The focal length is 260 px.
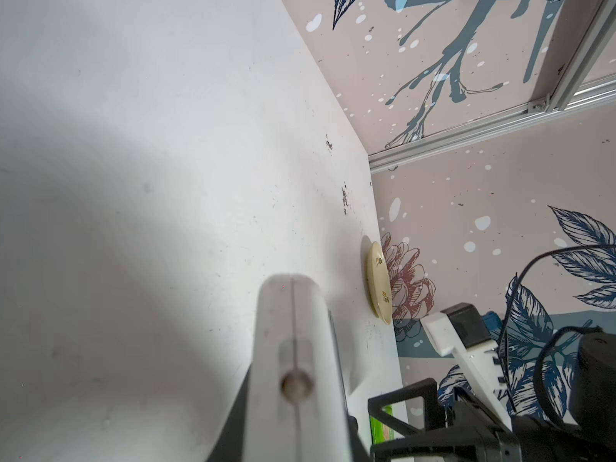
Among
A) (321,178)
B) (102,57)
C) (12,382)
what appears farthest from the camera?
(321,178)

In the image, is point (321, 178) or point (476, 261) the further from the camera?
point (476, 261)

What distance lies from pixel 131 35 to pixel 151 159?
66 mm

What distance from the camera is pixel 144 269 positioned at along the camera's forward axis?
118 millimetres

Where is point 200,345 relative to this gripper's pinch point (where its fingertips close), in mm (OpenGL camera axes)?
(-51, -10, -46)

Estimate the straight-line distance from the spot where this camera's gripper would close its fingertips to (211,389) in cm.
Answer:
7.4

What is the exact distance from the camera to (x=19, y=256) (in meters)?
0.08

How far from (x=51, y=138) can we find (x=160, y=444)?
129 mm

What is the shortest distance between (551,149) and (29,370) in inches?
34.29

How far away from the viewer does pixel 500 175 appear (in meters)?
0.67

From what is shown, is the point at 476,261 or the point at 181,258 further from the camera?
the point at 476,261

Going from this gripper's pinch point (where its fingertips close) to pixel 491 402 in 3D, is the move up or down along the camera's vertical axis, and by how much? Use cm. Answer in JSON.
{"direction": "down", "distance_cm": 8.6}

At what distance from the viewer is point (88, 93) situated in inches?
4.20

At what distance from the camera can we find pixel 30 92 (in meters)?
0.09

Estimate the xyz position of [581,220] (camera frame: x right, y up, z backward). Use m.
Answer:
(0.558, 0.021, -0.585)

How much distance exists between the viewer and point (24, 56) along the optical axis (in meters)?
0.09

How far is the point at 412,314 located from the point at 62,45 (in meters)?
0.75

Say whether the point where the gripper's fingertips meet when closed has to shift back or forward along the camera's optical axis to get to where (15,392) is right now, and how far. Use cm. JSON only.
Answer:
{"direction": "back", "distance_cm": 2.0}

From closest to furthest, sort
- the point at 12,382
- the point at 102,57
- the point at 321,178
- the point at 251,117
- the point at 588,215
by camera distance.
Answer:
the point at 12,382 < the point at 102,57 < the point at 251,117 < the point at 321,178 < the point at 588,215

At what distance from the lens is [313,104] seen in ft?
1.30

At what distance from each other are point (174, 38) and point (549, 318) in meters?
0.77

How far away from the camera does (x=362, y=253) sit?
0.51 metres

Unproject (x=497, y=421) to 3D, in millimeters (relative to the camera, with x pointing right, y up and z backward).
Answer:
(156, -148, -235)

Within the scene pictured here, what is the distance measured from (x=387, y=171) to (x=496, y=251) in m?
0.33

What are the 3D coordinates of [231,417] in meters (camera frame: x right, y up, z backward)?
(-0.020, -0.046, -0.068)

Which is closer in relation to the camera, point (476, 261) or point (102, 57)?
point (102, 57)

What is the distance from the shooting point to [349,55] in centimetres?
47.1
